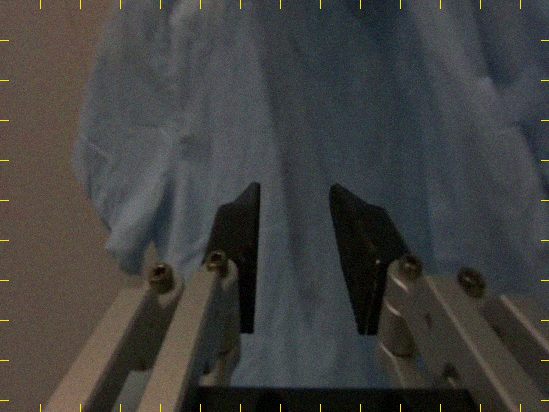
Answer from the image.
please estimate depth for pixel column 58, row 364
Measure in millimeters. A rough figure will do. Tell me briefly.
Around 447 mm.
